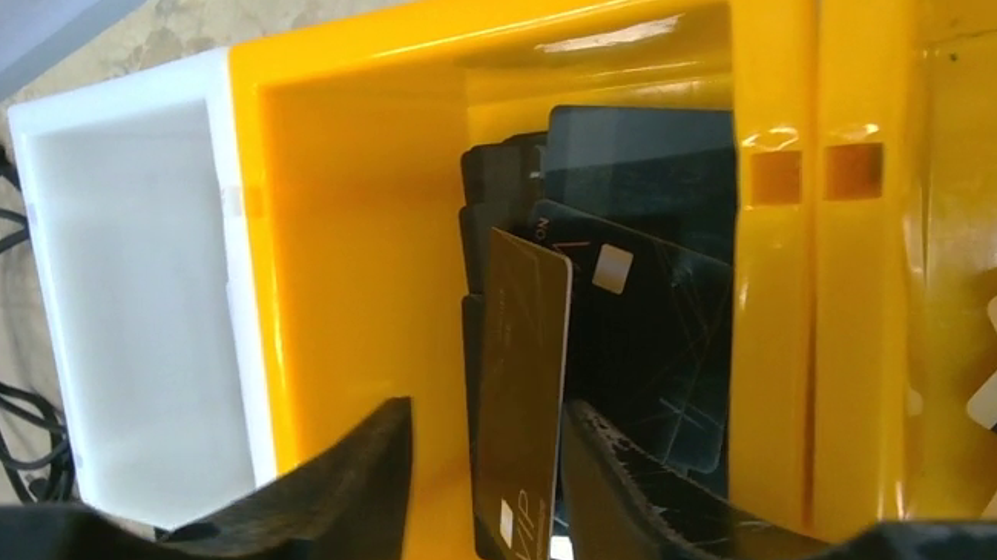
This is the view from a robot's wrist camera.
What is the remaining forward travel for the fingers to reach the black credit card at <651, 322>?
2.5 cm.
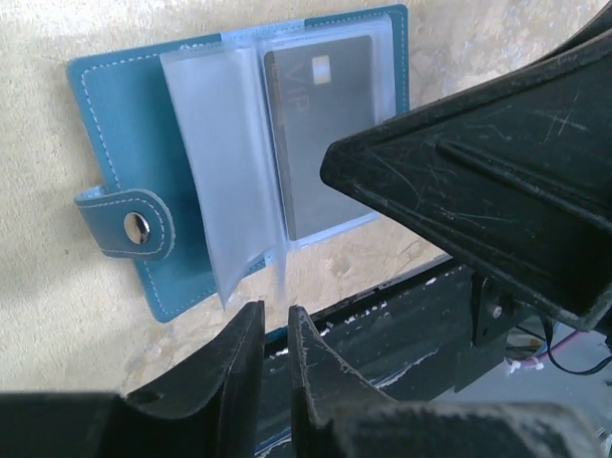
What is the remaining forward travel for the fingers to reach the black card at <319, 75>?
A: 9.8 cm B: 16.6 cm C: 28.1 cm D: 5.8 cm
A: 9.8 cm
